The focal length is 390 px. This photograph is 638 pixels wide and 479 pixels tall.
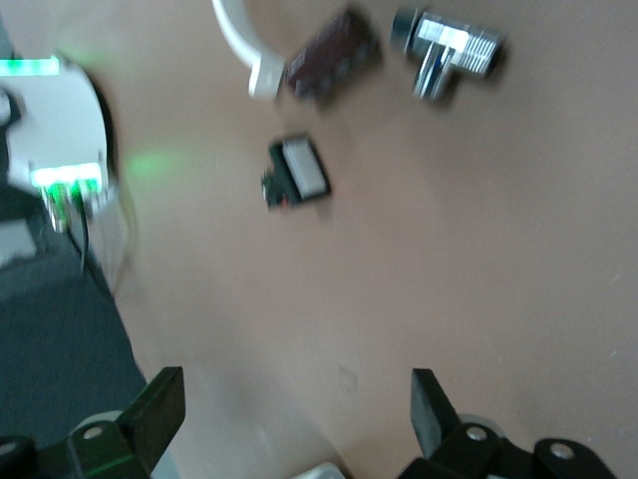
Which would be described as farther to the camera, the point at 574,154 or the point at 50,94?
the point at 50,94

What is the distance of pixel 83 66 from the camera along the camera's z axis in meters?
0.52

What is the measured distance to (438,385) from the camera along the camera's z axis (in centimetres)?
13.6

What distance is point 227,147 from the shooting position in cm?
36.5

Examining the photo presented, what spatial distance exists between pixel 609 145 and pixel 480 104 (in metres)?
0.07

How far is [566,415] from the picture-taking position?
0.23 metres

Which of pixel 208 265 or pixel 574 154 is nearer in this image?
pixel 574 154

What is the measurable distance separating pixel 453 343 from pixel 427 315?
25 mm

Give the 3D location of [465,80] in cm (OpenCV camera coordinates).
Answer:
(8.0, -9.2, 21.5)

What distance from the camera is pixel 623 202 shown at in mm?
185

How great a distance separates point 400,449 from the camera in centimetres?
33.0

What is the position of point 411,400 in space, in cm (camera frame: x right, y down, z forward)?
(3.5, 6.2, 15.1)

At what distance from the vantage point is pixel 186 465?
0.67m

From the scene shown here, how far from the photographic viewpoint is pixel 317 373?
37.4 cm

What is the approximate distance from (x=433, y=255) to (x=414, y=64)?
0.12 m

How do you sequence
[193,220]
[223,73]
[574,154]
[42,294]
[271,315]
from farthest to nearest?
[42,294]
[193,220]
[271,315]
[223,73]
[574,154]

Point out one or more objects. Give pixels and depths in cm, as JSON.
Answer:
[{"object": "small black-framed module", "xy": [297, 173], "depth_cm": 28.2}, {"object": "chrome fitting", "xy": [446, 52], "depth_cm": 20.0}, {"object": "dark block", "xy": [331, 56], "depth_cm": 23.7}]

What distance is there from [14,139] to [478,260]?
1.671ft
